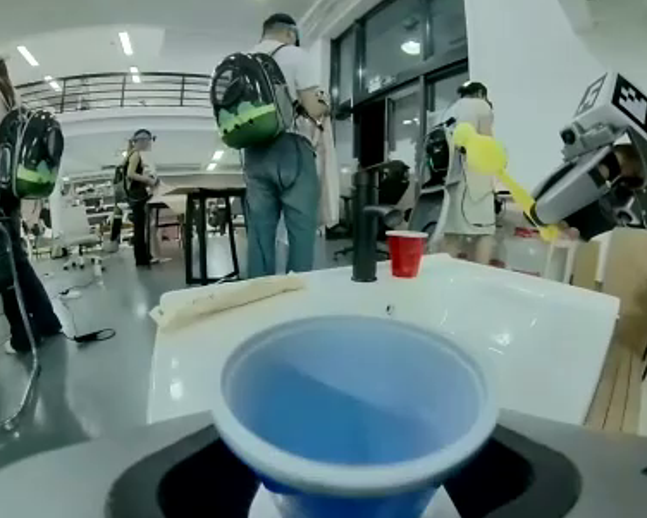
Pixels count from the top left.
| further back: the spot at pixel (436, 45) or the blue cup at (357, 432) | the spot at pixel (436, 45) |
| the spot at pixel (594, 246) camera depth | 1.5 metres |
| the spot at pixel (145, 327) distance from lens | 1.3 metres |
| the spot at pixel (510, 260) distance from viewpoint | 1.6 metres |
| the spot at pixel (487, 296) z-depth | 0.4 metres |
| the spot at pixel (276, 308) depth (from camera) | 0.3 metres |
